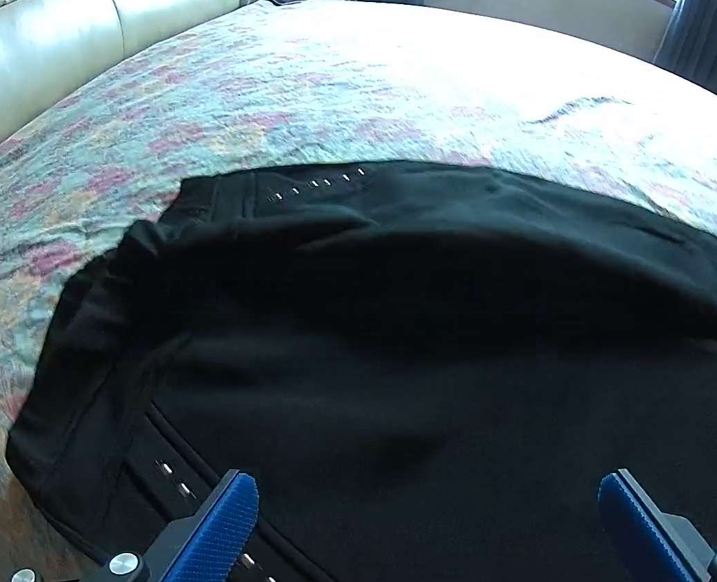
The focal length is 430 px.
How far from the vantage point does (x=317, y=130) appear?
1.428ft

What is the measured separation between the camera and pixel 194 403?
7.51 inches

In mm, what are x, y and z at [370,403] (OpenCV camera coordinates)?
(5, 54, 197)

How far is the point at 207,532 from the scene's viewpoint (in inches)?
3.16

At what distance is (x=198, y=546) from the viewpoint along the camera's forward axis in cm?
7.5

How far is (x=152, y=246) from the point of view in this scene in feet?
0.765

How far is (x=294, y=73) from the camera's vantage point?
589 millimetres

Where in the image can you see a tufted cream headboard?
(47, 12)

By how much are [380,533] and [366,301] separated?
127 millimetres

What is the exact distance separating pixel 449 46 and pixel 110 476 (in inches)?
34.91

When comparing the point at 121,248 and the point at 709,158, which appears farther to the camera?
the point at 709,158

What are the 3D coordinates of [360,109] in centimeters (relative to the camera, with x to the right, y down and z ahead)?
(-0.5, -22.1, 47.6)

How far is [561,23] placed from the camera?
7.426 feet

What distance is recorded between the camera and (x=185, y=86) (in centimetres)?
58.1

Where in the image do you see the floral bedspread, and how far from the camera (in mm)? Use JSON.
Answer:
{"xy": [357, 88], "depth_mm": 533}

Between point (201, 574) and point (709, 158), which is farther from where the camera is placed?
point (709, 158)

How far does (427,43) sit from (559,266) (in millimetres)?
730

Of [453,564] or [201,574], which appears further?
[453,564]

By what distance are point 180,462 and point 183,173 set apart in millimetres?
307
